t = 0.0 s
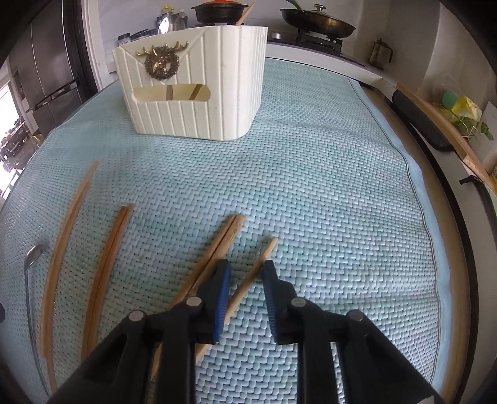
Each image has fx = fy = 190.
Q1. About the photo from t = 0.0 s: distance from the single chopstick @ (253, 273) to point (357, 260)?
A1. 8.6 cm

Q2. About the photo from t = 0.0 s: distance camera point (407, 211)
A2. 16.3 cm

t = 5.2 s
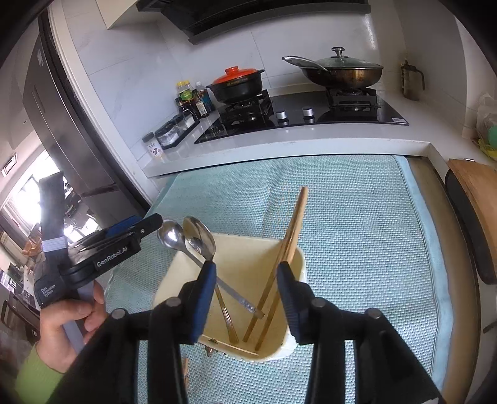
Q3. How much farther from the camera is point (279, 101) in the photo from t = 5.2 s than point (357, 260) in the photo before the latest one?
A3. 60.0 cm

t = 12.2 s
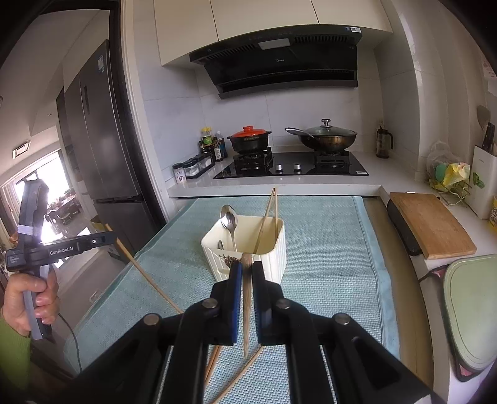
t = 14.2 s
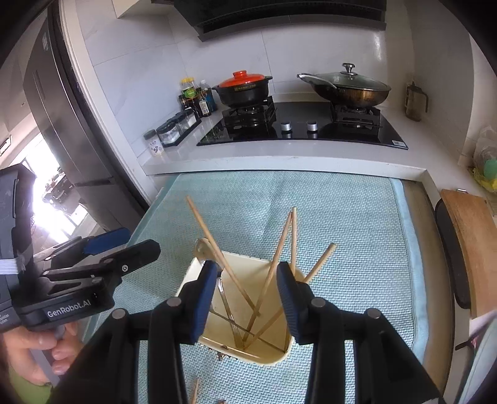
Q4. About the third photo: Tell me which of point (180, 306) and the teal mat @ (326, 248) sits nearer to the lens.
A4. point (180, 306)

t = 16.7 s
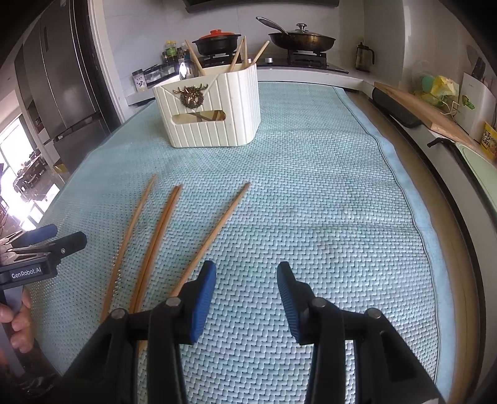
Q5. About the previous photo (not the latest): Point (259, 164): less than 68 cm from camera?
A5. yes

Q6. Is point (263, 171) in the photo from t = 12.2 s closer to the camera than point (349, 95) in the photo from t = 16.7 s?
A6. no

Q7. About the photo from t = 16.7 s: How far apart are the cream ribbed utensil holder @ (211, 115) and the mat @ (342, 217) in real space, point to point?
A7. 23.1 cm

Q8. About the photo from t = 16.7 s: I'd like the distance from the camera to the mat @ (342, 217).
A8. 19.2 cm

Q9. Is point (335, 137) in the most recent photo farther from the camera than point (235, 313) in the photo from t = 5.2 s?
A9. yes

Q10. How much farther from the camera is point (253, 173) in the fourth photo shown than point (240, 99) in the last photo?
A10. 32.7 cm

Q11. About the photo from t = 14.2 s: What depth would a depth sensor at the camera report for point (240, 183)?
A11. 54.8 cm

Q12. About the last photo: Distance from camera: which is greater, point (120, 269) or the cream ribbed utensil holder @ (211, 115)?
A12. the cream ribbed utensil holder @ (211, 115)

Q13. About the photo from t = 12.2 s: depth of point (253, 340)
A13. 30.0 cm

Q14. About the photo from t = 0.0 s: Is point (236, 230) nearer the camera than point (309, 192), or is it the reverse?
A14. point (236, 230)

